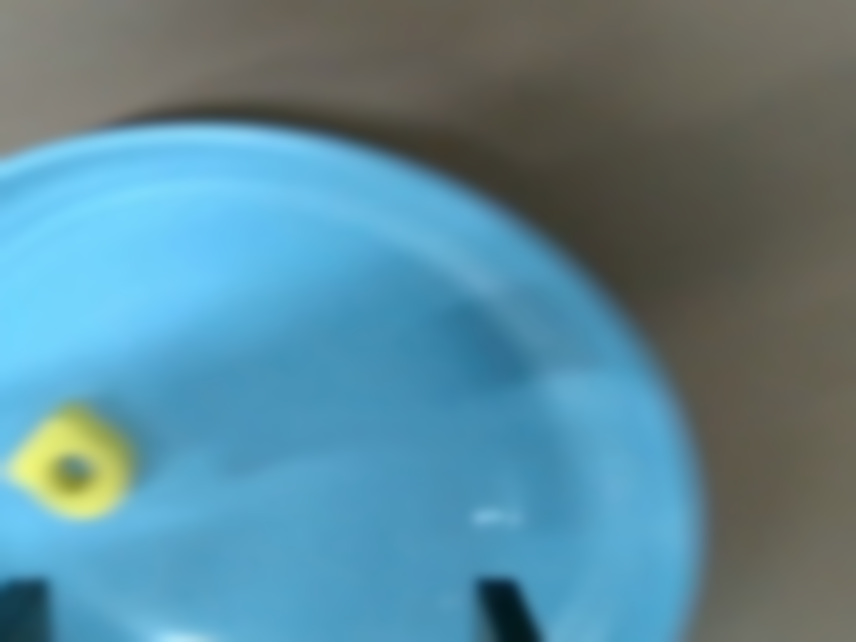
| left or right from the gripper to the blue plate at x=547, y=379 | Right. |
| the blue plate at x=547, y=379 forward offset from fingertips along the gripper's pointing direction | 0.03 m. |
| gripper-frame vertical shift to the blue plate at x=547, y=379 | Up 0.04 m. |
